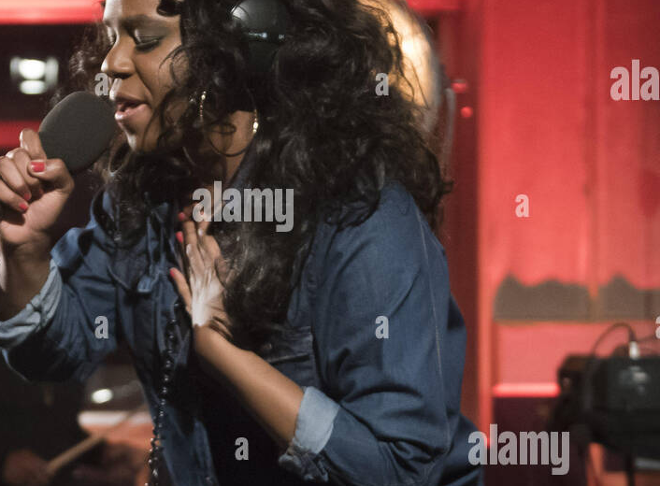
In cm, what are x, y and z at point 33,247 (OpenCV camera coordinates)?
(-38, 1, 131)

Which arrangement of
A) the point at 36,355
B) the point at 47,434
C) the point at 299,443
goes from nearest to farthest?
the point at 299,443, the point at 36,355, the point at 47,434

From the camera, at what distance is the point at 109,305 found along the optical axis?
1.48 meters

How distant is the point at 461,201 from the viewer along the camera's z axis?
3.43m

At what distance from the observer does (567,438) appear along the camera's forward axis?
3.13 meters

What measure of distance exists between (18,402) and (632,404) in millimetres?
1648

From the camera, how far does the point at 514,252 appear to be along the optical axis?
11.1 feet

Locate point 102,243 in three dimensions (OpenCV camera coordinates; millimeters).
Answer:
(-330, 1, 1498)

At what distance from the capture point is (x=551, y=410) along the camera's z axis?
3026 mm

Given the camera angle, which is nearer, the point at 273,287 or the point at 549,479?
the point at 273,287

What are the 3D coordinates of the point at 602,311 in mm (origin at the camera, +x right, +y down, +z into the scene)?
(849, 215, 3354)

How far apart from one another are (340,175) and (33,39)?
95.4 inches

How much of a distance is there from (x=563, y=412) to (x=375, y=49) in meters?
1.64

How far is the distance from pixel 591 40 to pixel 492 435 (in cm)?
127

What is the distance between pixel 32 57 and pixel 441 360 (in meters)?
2.60

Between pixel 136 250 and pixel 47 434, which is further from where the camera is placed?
pixel 47 434

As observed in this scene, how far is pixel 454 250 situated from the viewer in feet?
11.4

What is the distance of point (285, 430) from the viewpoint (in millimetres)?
1167

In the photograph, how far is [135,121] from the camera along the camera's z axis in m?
1.35

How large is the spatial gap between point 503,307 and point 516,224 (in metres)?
0.27

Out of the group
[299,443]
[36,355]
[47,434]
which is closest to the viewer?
[299,443]

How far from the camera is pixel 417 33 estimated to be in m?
2.03
